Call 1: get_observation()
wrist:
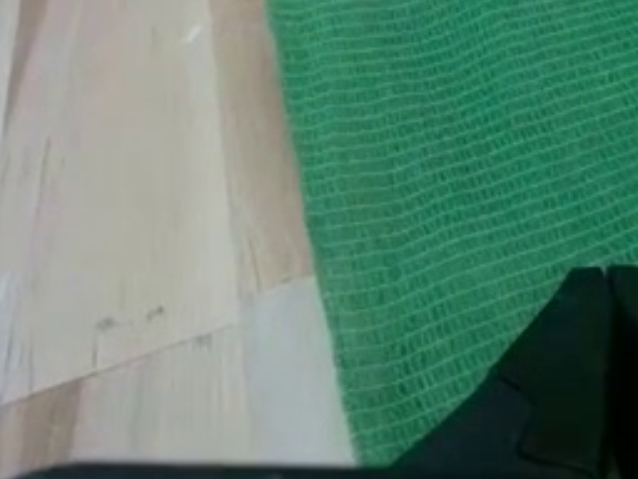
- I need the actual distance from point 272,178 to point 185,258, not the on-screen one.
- roughly 1.7 cm
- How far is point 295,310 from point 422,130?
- roughly 3.4 cm
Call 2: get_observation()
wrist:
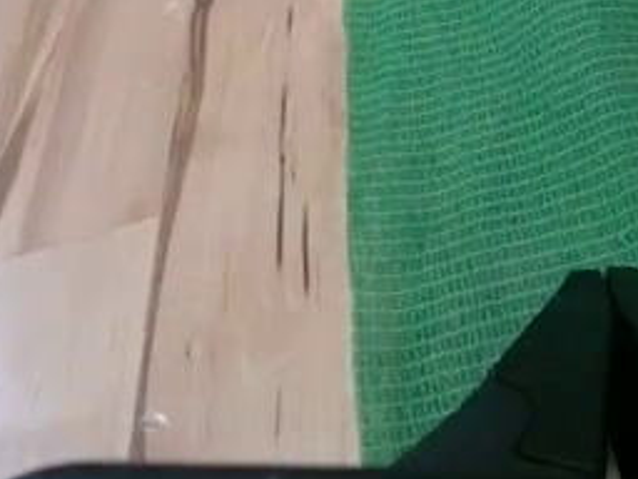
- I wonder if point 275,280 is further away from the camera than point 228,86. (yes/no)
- no
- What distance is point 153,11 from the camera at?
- roughly 19.6 cm
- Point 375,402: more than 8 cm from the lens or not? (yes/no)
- yes
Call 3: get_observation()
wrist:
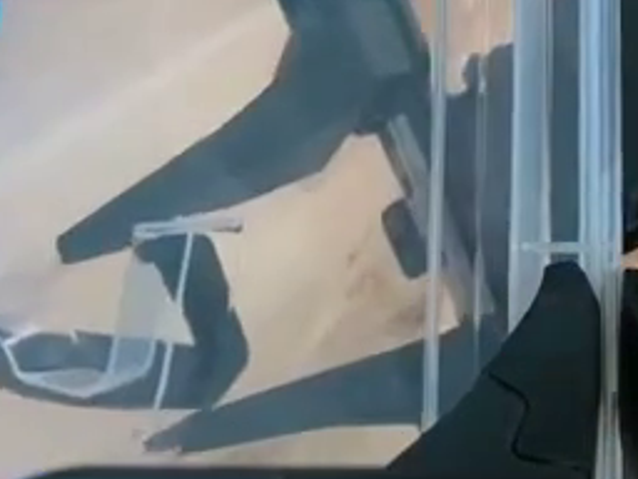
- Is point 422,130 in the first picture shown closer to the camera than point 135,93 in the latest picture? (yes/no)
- yes
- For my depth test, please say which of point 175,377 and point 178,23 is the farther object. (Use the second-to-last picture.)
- point 178,23
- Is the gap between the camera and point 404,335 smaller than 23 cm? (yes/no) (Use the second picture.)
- yes
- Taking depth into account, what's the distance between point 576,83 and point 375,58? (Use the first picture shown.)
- roughly 3.4 cm
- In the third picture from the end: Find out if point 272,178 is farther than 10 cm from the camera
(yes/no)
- yes
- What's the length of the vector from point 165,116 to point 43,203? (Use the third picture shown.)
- roughly 7.1 cm
